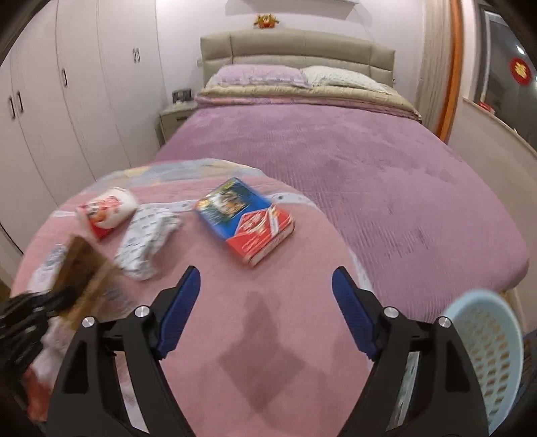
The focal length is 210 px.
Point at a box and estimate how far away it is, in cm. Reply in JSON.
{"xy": [252, 225], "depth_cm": 18.9}
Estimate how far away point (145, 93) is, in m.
1.42
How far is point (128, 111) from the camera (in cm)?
123.8
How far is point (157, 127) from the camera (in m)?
1.76
